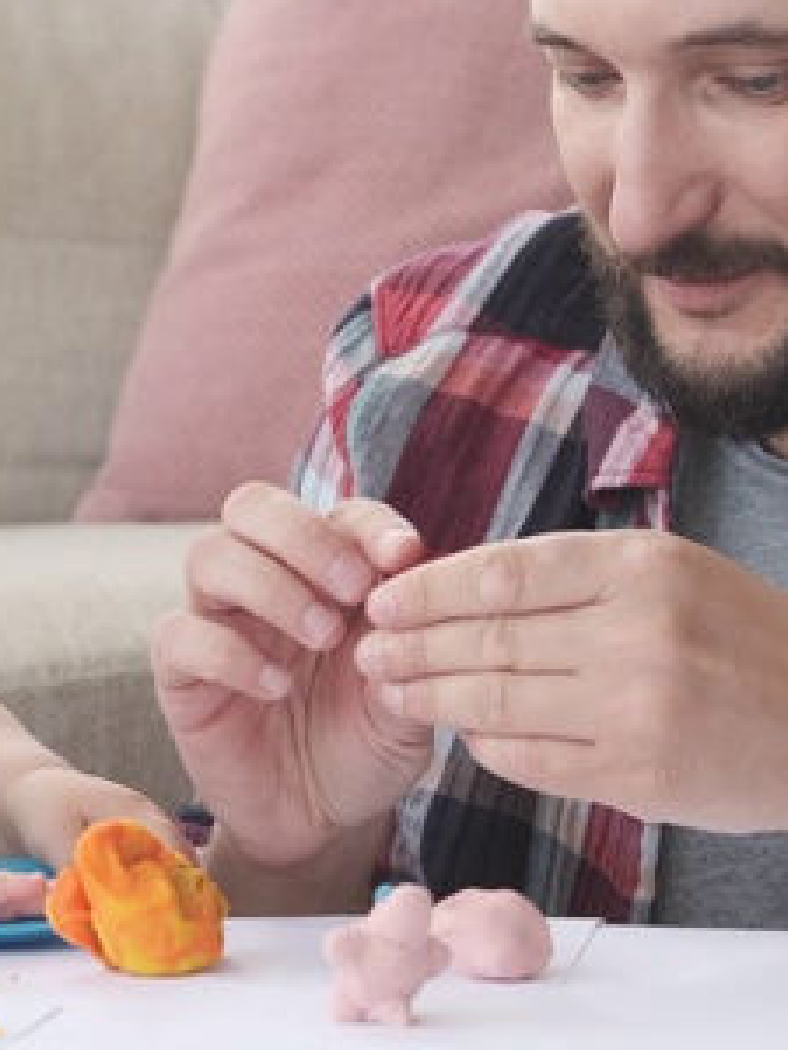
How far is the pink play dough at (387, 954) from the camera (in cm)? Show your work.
Edges: (401, 884), (401, 1026)
Actual size ≈ 4.4 cm
Size in the image = 1026 - 884 = 142 px
Focal length ≈ 3080 px
Distance from the camera = focal length * actual size / size in the image = 3080 * 4.4 / 142 = 95.4 cm
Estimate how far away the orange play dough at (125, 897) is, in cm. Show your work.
Edges: (45, 904), (227, 905)
Actual size ≈ 6.2 cm
Size in the image = sqrt((227 - 45)^2 + (905 - 904)^2) = 182 px
Distance from the camera = focal length * actual size / size in the image = 3080 * 6.2 / 182 = 104.9 cm
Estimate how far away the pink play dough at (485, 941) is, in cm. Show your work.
Edges: (431, 931), (551, 932)
Actual size ≈ 4.0 cm
Size in the image = sqrt((551 - 431)^2 + (932 - 931)^2) = 120 px
Distance from the camera = focal length * actual size / size in the image = 3080 * 4.0 / 120 = 102.7 cm
